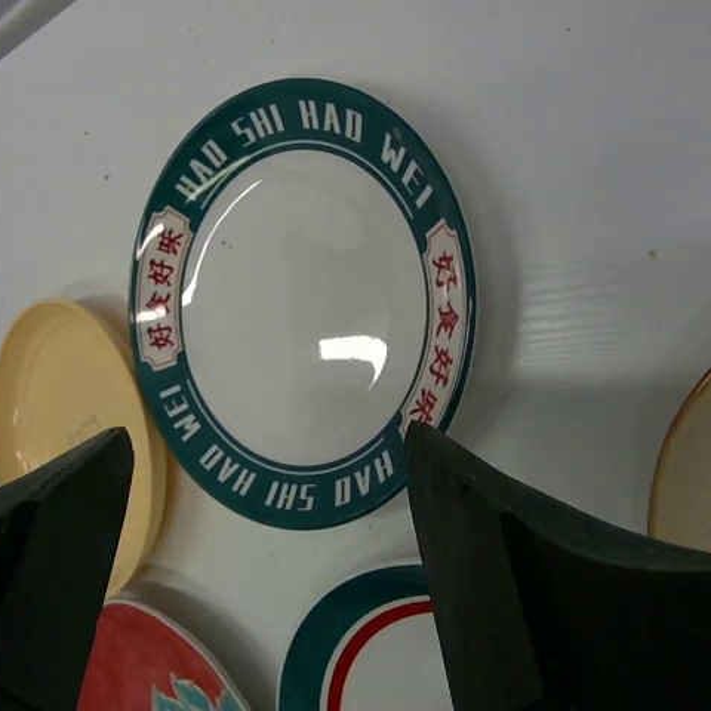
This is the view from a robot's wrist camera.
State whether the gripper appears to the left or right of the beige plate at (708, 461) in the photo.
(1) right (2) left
2
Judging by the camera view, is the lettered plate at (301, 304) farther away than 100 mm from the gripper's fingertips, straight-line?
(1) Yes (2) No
1
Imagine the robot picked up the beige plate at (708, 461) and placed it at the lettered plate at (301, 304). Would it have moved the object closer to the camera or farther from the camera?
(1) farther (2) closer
1
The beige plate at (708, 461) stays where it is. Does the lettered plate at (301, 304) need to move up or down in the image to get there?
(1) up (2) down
2
